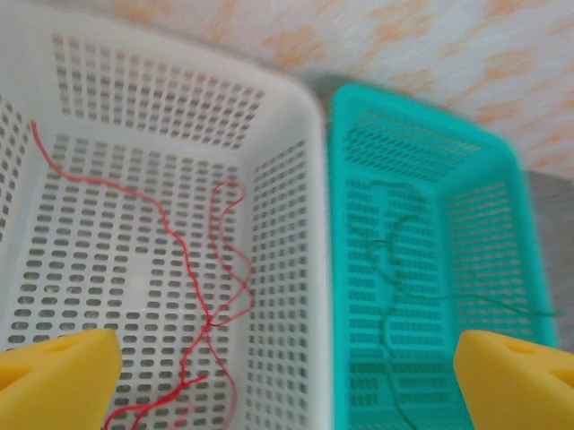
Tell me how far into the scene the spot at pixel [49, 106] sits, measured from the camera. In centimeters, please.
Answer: It's roughly 29.6 cm from the lens.
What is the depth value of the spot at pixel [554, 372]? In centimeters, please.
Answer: 7.0 cm from the camera.
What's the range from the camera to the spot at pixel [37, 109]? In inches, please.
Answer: Depth: 11.4 in.
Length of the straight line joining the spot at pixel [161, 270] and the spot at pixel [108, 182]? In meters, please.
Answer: About 0.093 m.
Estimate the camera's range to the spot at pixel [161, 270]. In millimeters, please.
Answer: Depth: 317 mm.
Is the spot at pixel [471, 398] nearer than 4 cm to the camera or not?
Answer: No
